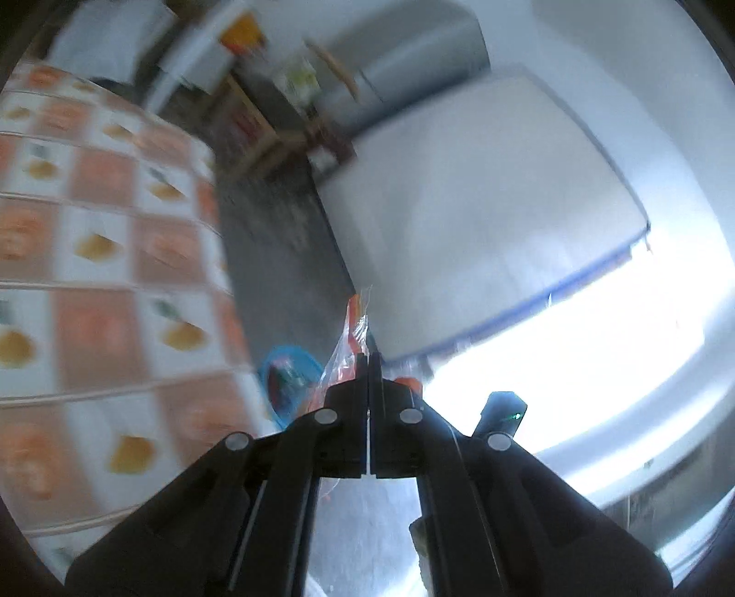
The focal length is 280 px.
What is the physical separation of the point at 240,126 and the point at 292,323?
1052mm

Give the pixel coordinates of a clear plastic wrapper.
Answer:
(352, 342)

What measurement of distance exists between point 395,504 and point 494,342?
1.512 metres

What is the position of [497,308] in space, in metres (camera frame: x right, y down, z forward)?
(0.644, 0.084, 1.331)

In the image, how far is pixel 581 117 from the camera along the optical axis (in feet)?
4.153

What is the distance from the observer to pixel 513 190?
1.336 metres

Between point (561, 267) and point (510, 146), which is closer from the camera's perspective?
point (561, 267)

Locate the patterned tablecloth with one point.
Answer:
(106, 257)

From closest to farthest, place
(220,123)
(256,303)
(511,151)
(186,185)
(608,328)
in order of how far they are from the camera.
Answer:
(186,185) → (256,303) → (220,123) → (511,151) → (608,328)

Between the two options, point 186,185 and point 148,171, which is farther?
point 186,185

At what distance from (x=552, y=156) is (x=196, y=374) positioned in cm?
182.0

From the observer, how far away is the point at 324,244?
5.450 feet

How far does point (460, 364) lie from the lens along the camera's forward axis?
2.286 m

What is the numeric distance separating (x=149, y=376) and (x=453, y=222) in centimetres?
149.4

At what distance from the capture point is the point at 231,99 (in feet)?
3.387

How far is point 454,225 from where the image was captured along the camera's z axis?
1.450m

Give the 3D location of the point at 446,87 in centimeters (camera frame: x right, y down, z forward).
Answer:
(55.0, -146.6, 158.9)

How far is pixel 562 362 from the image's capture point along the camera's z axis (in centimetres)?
169.6

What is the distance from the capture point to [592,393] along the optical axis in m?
1.523
